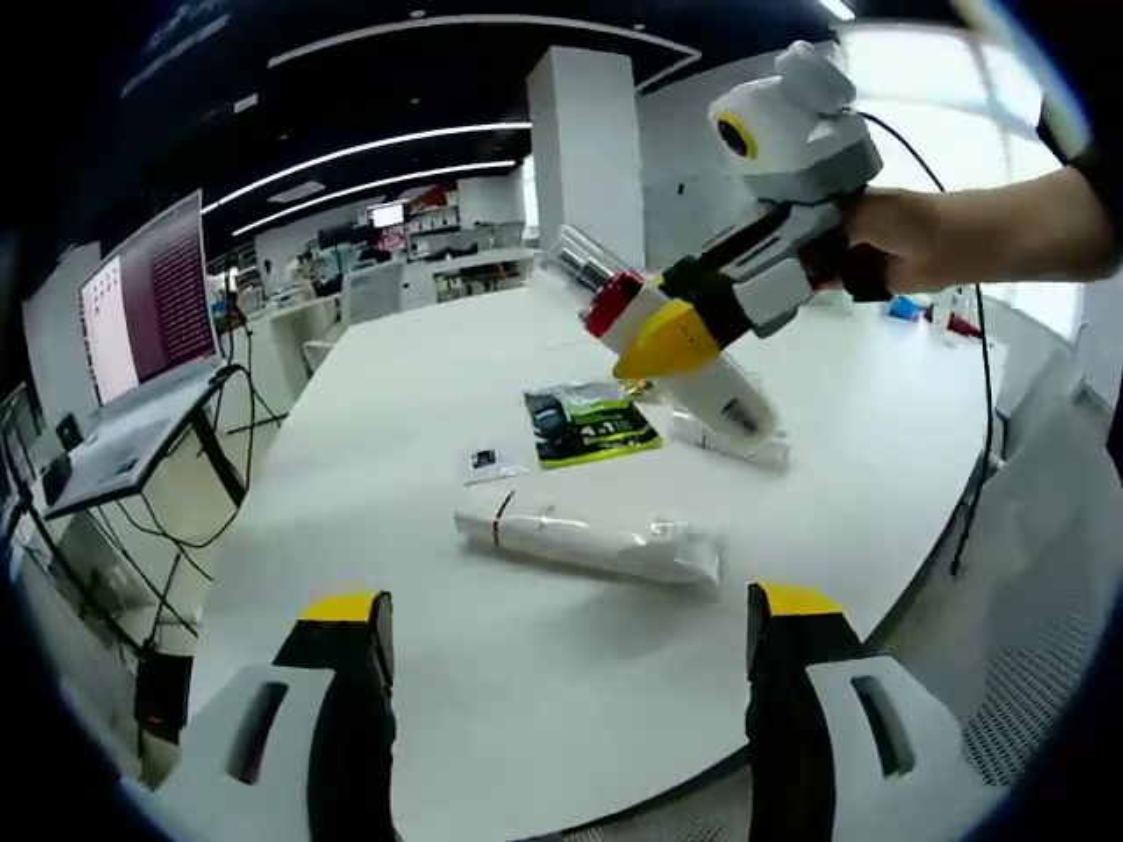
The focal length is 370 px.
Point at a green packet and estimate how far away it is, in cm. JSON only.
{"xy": [586, 421], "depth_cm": 39.2}
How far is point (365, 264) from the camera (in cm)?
368.8
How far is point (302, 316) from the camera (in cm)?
209.2
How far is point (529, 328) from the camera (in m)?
0.716
